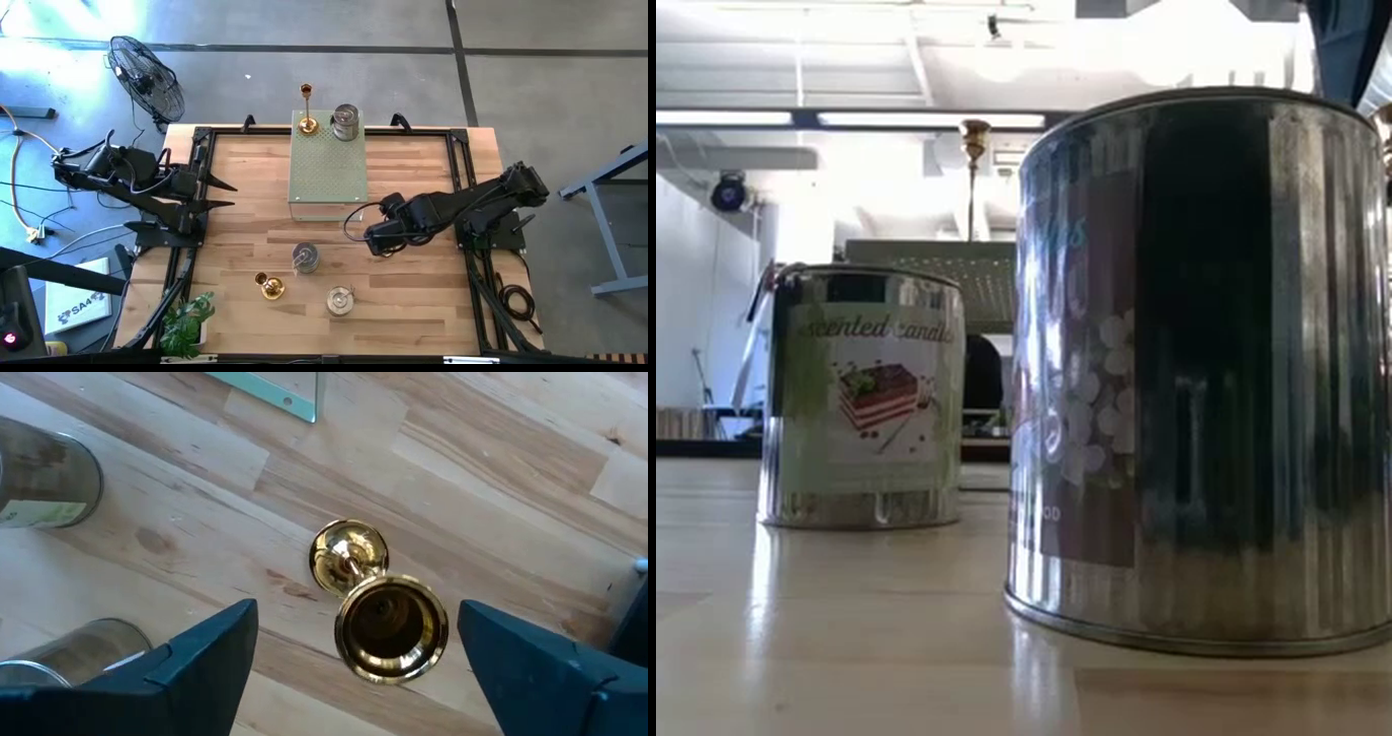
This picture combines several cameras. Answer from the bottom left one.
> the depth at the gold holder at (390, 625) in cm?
10.5 cm.
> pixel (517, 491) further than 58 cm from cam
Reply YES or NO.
NO.
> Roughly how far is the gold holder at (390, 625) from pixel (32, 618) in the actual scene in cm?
33.6 cm.
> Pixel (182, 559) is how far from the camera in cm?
29.2 cm.
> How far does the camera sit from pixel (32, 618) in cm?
29.9 cm.
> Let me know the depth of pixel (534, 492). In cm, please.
28.3 cm.
